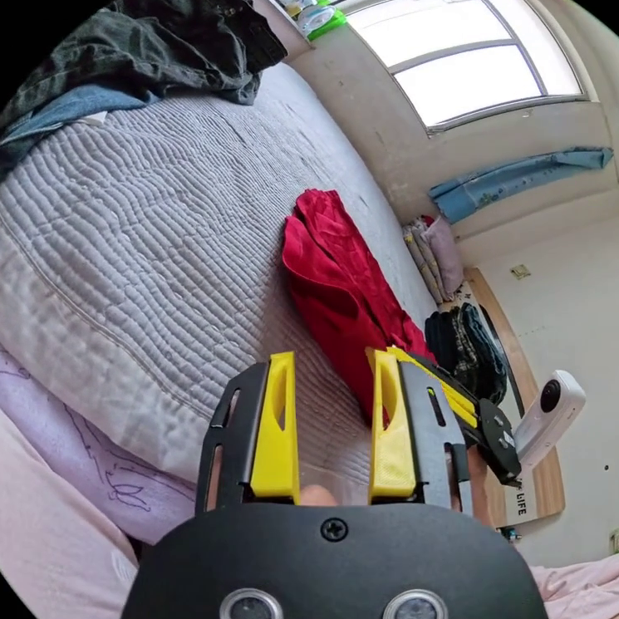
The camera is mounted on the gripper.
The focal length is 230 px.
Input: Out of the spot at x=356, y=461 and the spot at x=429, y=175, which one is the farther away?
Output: The spot at x=429, y=175 is the more distant one.
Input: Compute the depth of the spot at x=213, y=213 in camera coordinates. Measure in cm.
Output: It's about 24.8 centimetres away.
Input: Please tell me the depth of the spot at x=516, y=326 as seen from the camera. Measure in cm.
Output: It's about 154.2 centimetres away.
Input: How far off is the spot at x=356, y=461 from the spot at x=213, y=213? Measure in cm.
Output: My estimate is 36.9 centimetres.
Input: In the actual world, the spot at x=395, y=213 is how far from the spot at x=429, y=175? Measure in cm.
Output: They're about 55.4 centimetres apart.
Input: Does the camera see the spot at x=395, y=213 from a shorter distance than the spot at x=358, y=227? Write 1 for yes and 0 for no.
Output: 0
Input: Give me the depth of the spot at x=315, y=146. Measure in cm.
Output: About 79.6 centimetres from the camera.
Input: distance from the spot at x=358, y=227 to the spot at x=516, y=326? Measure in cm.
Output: 183.6 centimetres or so.
